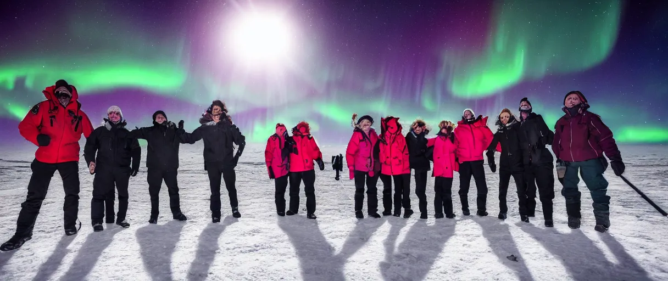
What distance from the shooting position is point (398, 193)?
7020 mm

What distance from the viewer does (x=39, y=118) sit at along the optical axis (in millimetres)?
5305

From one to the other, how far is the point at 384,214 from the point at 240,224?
2990 mm

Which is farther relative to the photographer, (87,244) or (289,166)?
(289,166)

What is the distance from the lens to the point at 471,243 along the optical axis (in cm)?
505

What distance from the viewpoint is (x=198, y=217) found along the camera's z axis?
7000 mm

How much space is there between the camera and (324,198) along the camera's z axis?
9.90 meters

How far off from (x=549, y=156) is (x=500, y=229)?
1873 millimetres

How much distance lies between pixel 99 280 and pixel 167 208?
4.49 meters

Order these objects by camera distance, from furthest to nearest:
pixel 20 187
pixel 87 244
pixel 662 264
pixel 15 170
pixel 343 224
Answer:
1. pixel 15 170
2. pixel 20 187
3. pixel 343 224
4. pixel 87 244
5. pixel 662 264

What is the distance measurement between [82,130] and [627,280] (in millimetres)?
8309

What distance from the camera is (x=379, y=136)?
23.1ft

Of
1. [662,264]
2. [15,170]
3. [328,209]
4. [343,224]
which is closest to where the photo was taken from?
[662,264]

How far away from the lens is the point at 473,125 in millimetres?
7039

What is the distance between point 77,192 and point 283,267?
4.14 metres

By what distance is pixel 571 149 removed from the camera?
580 centimetres

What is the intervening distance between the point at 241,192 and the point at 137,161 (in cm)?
529

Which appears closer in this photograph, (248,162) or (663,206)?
(663,206)

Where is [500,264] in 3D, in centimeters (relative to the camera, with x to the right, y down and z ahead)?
(219, 164, 425)

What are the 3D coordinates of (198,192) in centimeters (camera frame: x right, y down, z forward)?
(-472, 180, 1120)

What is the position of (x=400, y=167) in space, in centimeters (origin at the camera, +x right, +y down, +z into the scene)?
(141, 56, 683)

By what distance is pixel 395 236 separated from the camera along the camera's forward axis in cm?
546

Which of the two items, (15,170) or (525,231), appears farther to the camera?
(15,170)
